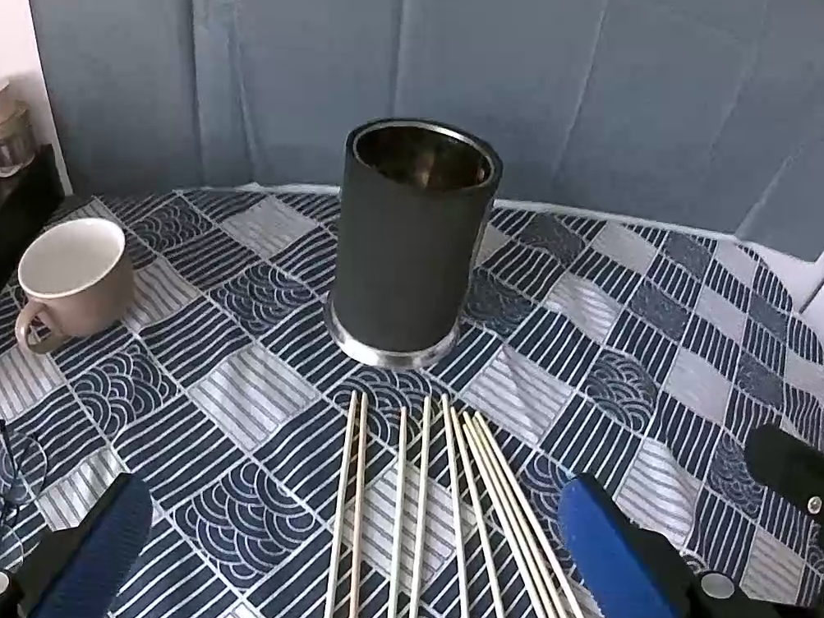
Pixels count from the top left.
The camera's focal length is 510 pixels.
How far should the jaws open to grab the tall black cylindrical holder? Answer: About 9.9 cm.
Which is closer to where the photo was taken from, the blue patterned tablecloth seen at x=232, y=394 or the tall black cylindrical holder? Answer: The tall black cylindrical holder.
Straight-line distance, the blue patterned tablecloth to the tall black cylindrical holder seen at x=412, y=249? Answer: About 17.3 cm.
